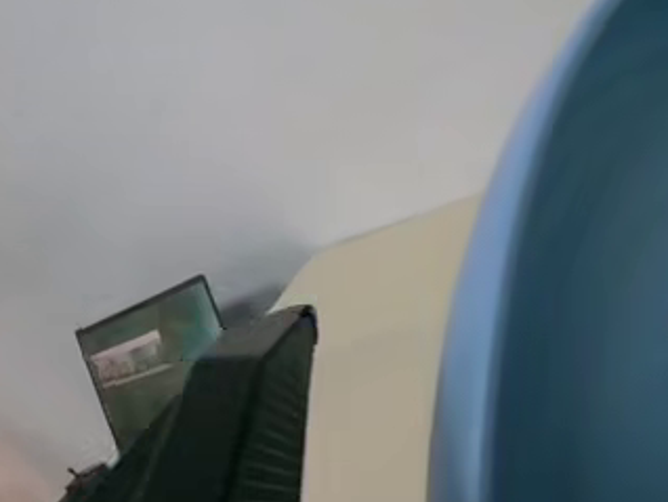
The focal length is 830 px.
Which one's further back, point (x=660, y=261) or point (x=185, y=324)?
point (x=185, y=324)
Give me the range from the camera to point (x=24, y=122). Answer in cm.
97.3 cm
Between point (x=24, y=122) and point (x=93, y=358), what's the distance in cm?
29.8 cm
